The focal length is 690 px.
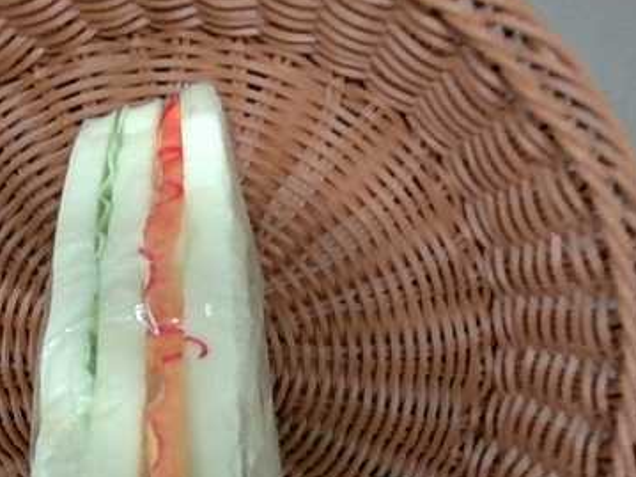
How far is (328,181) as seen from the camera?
0.235 metres

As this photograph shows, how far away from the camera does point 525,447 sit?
0.236 meters

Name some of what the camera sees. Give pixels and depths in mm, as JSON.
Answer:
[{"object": "basket", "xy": [452, 279], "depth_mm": 244}, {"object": "sandwich", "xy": [160, 367], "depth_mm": 155}]

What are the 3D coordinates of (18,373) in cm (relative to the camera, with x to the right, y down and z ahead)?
(-10.8, 4.9, 23.5)

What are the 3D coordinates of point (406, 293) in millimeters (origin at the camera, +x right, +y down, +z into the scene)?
(30, 19, 241)

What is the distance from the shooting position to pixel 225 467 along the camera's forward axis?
148 millimetres

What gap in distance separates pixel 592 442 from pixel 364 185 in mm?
105

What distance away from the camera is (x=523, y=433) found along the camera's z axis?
0.236m

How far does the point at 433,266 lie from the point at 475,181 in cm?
3.2

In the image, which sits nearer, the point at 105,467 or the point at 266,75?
the point at 105,467

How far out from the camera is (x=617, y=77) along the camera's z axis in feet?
0.825

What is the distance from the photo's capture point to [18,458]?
24.1cm

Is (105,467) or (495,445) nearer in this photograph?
(105,467)

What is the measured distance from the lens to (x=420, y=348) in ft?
0.803

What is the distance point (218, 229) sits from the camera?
17.8 cm

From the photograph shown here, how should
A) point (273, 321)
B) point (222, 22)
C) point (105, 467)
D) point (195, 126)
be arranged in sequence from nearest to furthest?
point (105, 467), point (195, 126), point (222, 22), point (273, 321)

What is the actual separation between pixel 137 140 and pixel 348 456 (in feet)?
0.449

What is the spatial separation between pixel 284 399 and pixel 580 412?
96 mm
